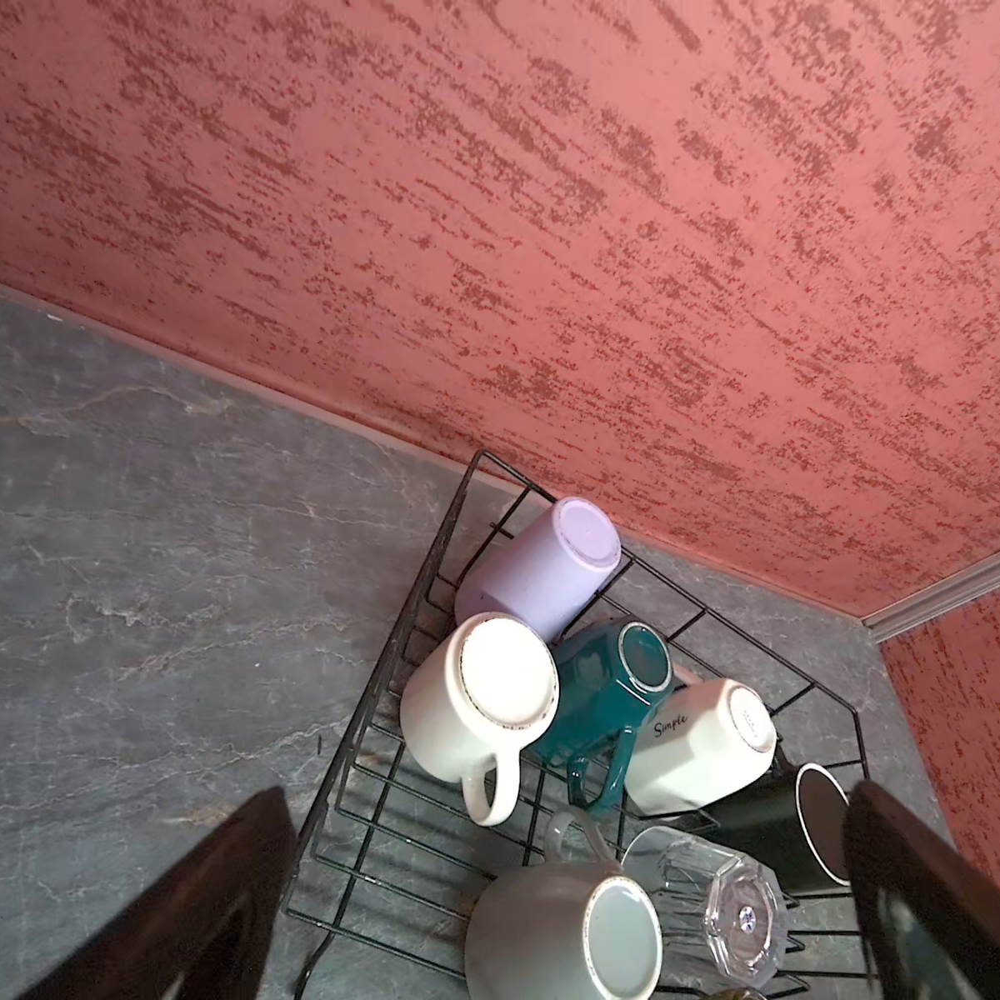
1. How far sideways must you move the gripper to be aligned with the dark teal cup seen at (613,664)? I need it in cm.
Right by 3.5 centimetres.
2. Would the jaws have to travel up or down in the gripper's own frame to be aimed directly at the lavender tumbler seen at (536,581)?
Down.
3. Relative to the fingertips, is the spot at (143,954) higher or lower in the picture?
Lower.
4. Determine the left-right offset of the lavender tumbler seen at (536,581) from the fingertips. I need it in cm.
Left by 1.7 centimetres.
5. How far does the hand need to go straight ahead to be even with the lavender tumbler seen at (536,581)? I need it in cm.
Roughly 26.9 centimetres.
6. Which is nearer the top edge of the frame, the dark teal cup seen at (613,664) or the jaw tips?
The dark teal cup seen at (613,664).
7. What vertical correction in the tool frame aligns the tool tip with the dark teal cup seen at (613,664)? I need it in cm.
Down by 17.5 centimetres.
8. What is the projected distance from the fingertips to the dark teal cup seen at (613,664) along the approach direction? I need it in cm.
Roughly 22.8 centimetres.
